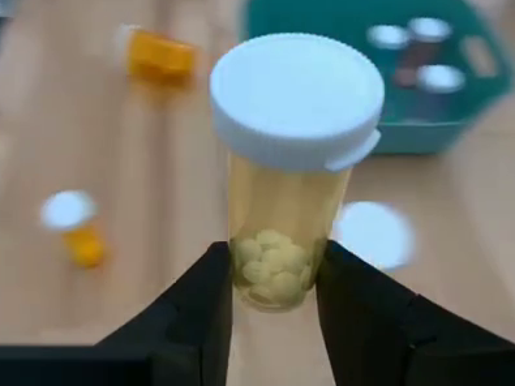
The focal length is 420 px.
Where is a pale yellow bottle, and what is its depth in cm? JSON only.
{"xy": [69, 209], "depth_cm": 25.3}
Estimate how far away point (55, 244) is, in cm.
30.6
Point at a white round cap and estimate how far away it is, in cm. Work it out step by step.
Pixel: (296, 84)
Endpoints: (212, 99), (381, 104)
Size in the image = sqrt((381 - 212)^2 + (104 - 99)^2) = 169 px
Physical size: about 2.4 cm
Depth = focal length * physical size / size in the image = 420 * 2.4 / 169 = 6.0 cm
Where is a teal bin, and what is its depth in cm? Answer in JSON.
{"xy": [334, 12], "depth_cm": 38.2}
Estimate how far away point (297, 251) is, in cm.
8.4
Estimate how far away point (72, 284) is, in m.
0.289
